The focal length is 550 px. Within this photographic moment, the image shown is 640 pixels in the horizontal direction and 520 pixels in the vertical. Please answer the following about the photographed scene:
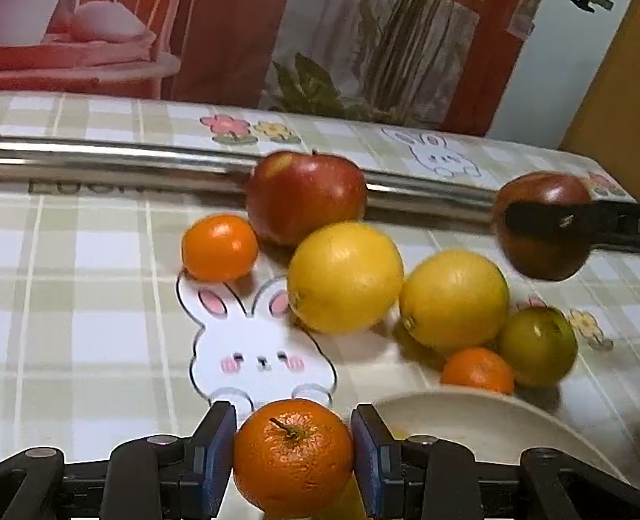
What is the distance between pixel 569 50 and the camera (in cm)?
112.2

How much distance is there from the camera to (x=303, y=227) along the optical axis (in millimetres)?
299

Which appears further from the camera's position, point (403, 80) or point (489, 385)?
point (403, 80)

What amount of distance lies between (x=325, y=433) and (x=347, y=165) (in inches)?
7.95

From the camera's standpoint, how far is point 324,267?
259 millimetres

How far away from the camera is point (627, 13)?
0.602m

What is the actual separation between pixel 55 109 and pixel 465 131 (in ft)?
2.060

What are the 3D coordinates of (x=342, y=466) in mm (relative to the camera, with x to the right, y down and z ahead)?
(6, 51, 131)

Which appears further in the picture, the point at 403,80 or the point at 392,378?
the point at 403,80

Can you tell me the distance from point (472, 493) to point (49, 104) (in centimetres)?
42.6

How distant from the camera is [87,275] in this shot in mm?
266

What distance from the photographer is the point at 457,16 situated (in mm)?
699

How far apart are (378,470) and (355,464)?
1.16 inches

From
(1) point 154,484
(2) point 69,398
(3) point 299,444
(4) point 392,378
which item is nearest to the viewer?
(1) point 154,484

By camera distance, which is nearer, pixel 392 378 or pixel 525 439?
pixel 525 439

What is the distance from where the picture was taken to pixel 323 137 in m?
0.471

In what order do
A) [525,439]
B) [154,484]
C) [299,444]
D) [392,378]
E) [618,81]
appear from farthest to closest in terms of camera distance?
[618,81]
[392,378]
[525,439]
[299,444]
[154,484]

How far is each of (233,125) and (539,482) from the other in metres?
0.404

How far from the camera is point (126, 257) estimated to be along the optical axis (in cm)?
28.4

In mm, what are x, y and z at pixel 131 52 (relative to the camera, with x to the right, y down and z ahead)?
(-215, -243, 584)

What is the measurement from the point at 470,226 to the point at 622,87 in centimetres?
42.5

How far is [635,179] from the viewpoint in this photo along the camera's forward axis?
0.673m

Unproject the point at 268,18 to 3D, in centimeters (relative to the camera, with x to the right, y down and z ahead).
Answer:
(-5.9, -29.3, 62.3)
